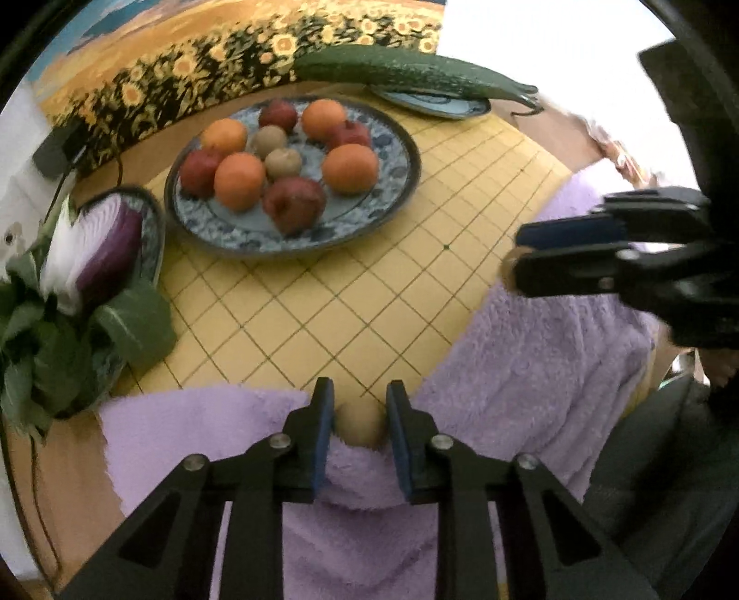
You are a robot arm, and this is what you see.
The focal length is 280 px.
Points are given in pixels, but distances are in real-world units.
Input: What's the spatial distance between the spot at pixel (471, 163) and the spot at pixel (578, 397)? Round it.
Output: approx. 20 centimetres
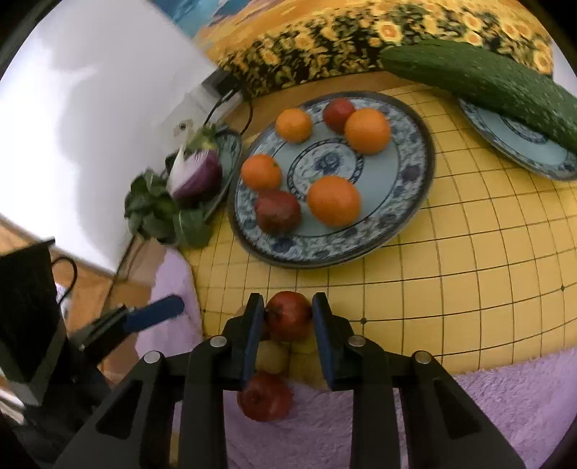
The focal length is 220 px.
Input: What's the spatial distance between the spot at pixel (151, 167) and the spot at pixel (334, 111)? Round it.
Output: approx. 36 centimetres
